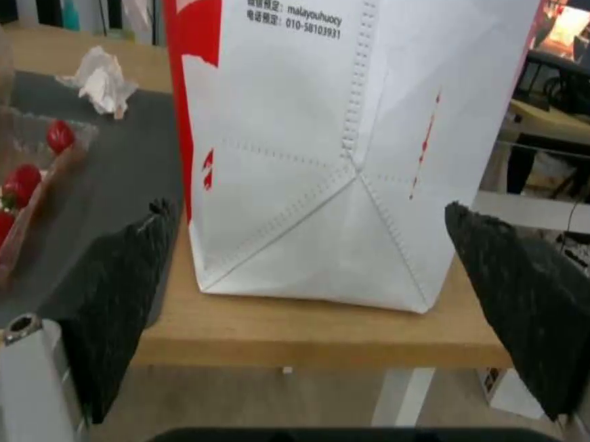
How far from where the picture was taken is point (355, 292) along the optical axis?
273 millimetres

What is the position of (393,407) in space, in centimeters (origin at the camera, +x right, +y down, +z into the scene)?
(13.6, 19.4, 46.0)

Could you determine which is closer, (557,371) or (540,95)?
(557,371)

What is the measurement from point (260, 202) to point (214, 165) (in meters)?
0.039

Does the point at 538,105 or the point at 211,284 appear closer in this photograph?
the point at 211,284

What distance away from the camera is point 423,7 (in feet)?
0.672

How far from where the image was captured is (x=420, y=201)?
245mm

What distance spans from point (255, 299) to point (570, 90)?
1247 mm

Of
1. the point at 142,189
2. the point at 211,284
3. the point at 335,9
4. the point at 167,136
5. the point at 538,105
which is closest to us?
the point at 335,9

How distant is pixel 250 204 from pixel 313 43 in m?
0.095

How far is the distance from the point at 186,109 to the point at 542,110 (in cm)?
118.0

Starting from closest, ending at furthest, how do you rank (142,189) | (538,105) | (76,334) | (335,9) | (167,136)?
(76,334) < (335,9) < (142,189) < (167,136) < (538,105)

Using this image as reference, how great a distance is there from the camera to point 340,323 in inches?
11.01

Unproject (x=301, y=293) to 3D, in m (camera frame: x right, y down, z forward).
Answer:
(0.005, 0.045, 0.271)

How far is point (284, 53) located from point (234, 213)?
0.093 meters

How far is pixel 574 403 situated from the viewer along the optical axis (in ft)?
0.259

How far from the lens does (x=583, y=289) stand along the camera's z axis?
80 millimetres

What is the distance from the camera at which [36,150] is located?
360 mm

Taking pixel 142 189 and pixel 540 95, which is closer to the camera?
pixel 142 189

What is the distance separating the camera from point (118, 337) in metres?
0.084

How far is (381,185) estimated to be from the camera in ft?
0.776

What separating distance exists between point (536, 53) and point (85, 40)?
124.5cm

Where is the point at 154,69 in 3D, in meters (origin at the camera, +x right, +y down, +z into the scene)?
(-0.279, -0.227, 0.640)
